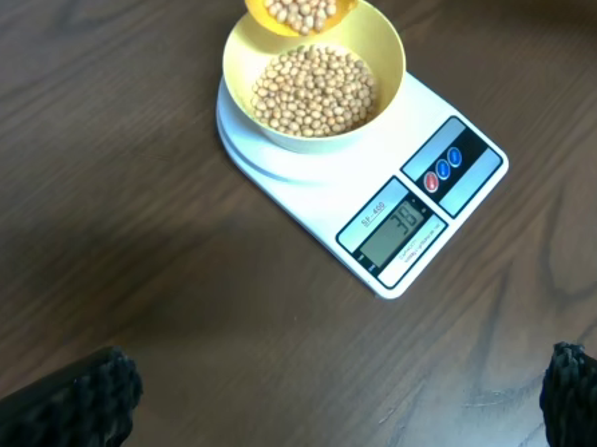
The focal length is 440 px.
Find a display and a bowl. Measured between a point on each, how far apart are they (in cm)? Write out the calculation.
Display: pixel (402, 222), depth ≈ 31.7 cm
Bowl: pixel (363, 34), depth ≈ 31.4 cm
Gap across the image ≈ 14.0 cm
Depth gap = 31.7 - 31.4 = 0.3 cm
Straight-line distance = sqrt(gap across the image^2 + depth gap^2) = sqrt(14.0^2 + 0.3^2) = 14.0 cm
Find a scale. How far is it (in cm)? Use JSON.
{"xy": [384, 196], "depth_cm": 32.0}
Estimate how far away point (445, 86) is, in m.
0.380
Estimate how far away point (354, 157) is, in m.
0.320
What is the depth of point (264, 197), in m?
0.338
